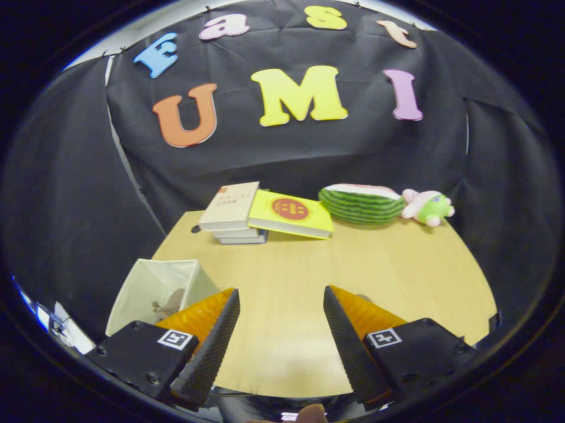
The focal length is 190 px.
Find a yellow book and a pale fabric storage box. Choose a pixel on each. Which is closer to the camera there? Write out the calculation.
Yellow book: at (291, 215), depth ≈ 59.9 cm
Pale fabric storage box: at (156, 288), depth ≈ 38.8 cm
Compare the depths: 38.8 < 59.9
Closer to the camera: pale fabric storage box
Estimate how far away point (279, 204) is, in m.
0.644
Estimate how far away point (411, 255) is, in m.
0.466
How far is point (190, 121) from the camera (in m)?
0.661
